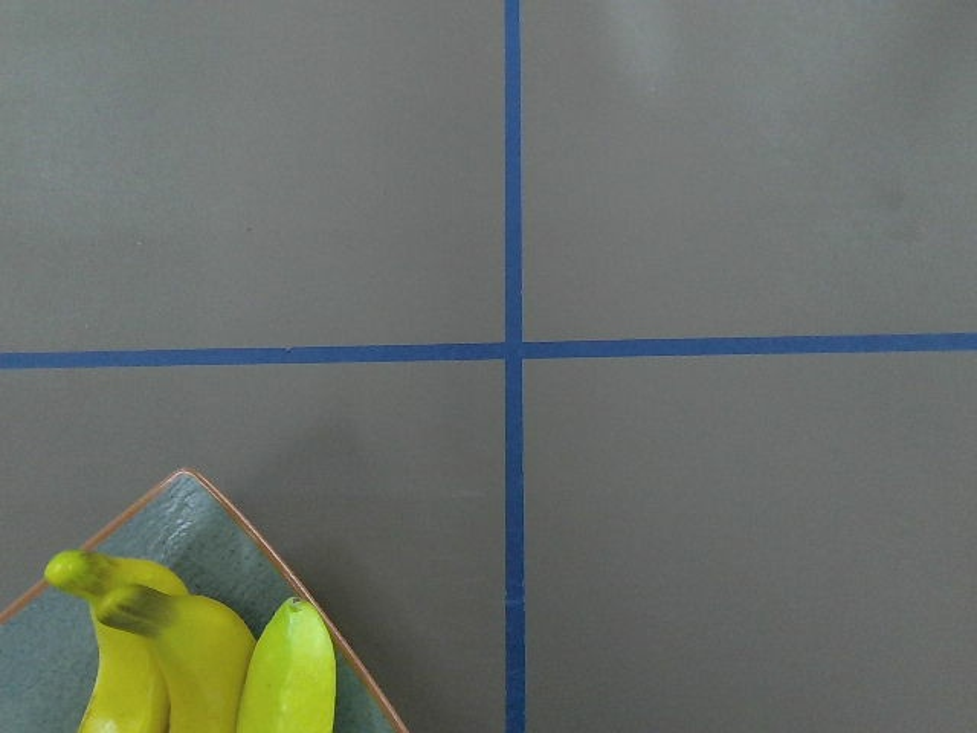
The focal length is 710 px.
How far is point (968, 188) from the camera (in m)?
0.413
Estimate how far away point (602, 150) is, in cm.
44.0
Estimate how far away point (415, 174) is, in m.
0.446
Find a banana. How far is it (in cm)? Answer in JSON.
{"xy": [290, 686], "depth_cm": 29.4}
